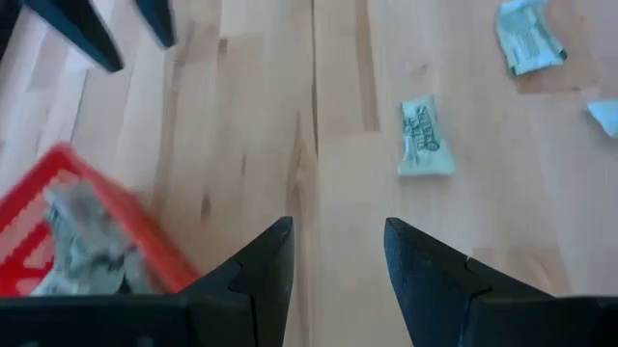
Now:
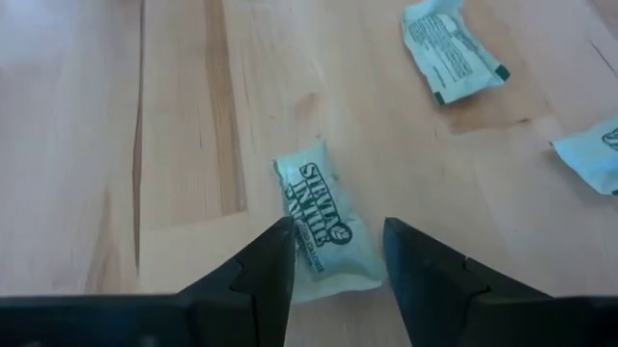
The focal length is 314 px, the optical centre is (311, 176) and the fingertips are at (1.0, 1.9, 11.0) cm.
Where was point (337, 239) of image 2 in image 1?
[430, 148]
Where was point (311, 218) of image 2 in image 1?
[418, 136]
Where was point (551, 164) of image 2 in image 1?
[586, 119]
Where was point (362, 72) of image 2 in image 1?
[461, 51]
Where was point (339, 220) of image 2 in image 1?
[433, 139]
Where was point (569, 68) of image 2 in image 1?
out of view
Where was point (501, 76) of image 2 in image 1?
[561, 57]
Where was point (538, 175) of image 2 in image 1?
[576, 128]
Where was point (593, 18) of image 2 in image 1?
out of view
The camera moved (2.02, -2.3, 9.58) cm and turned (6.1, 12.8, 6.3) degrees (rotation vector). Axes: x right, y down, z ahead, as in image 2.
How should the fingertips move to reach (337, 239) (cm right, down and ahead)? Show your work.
Same point in image 1: (430, 148)
Lens distortion: small
With the camera's turn undone = (430, 148) rotated by (-6.1, -12.8, -6.3) degrees = (353, 174)
Shift in y = 174 - 239 = -65 px
Pixels from centre = 174 - 176 = -2 px
Depth = (focal length × move down - pixels from centre × move ahead) / shift = (314 × (-2.3) - (-2) × 9.58) / (-65) = (-722.2 - (-19.16)) / (-65) = -703.04 / (-65) = 10.8 cm
Right of the camera = (x - centre x) × depth / focal length = (337 - 311) × 10.8 / 314 = 0.9 cm
Down from the camera = (y - centre y) × depth / focal length = (239 - 176) × 10.8 / 314 = 2.2 cm
Offset = (right, down, depth) - fingertips = (0.9, 2.2, 10.8) - (1.0, 1.9, 11.0) = (-0.1, 0.3, -0.2) cm
Is that point where the fingertips would close? yes
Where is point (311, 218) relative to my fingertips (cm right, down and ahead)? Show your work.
Same point in image 1: (418, 136)
Lens distortion: small
With the camera's turn undone = (418, 136) rotated by (-6.1, -12.8, -6.3) degrees = (341, 164)
Shift in y = 164 - 218 = -54 px
Pixels from centre = 164 - 176 = -12 px
Depth = (focal length × move down - pixels from centre × move ahead) / shift = (314 × (-2.3) - (-12) × 9.58) / (-54) = (-722.2 - (-114.96)) / (-54) = -607.24 / (-54) = 11.2 cm
Right of the camera = (x - centre x) × depth / focal length = (311 - 311) × 11.2 / 314 = 0.0 cm
Down from the camera = (y - centre y) × depth / focal length = (218 - 176) × 11.2 / 314 = 1.5 cm
Offset = (right, down, depth) - fingertips = (0.0, 1.5, 11.2) - (1.0, 1.9, 11.0) = (-1.0, -0.4, 0.2) cm
Is that point where the fingertips would close? yes
